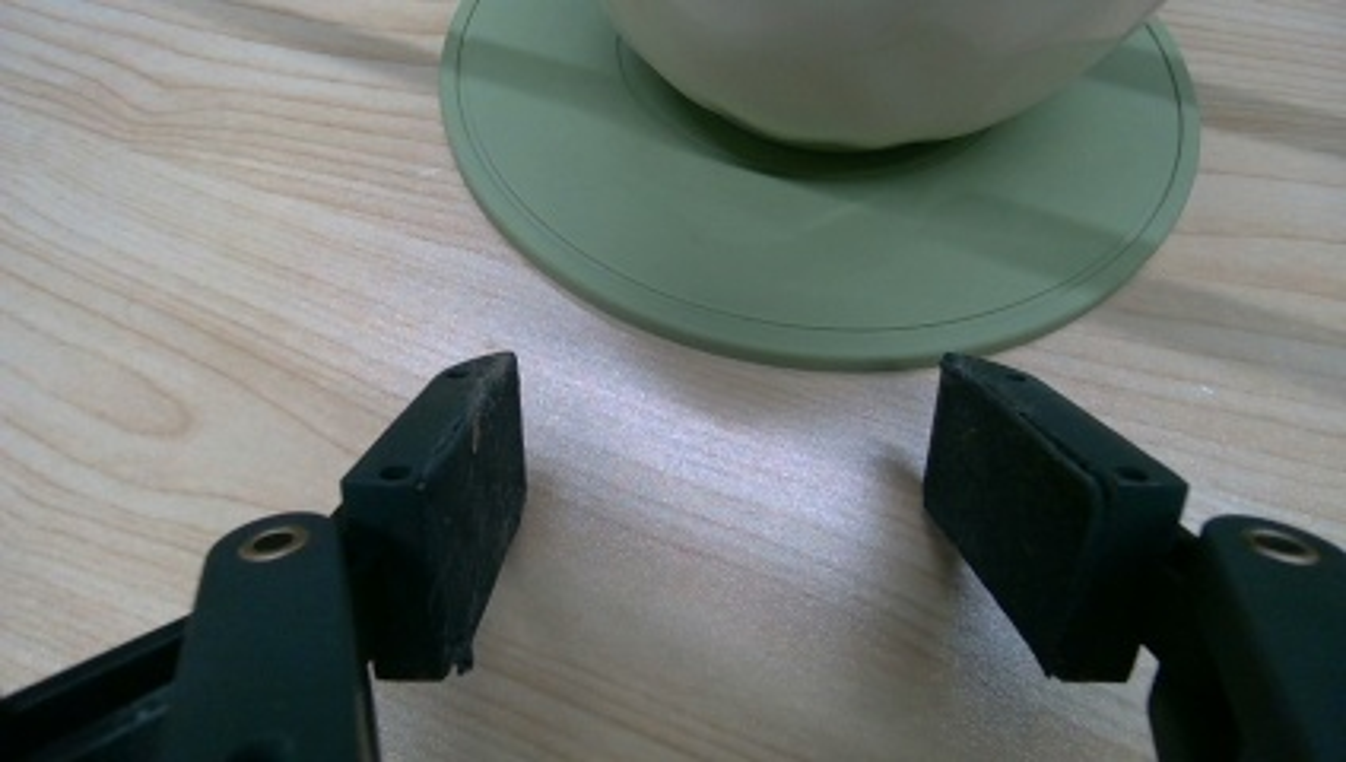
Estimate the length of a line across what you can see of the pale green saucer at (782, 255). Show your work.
True size ≈ 13.7 cm
Edges: (463, 174), (1183, 203)
Size in the image = √((1183 - 463)² + (203 - 174)²) = 721 px
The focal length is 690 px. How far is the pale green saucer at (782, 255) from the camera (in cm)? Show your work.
Depth = focal length · true size / size in the image = 690 · 13.7 / 721 = 13.1 cm
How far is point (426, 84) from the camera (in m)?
0.151
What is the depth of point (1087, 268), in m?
0.122
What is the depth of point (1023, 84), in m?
0.099
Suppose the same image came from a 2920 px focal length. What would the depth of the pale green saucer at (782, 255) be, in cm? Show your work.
Depth = focal length · true size / size in the image = 2920 · 13.7 / 721 = 55.5 cm
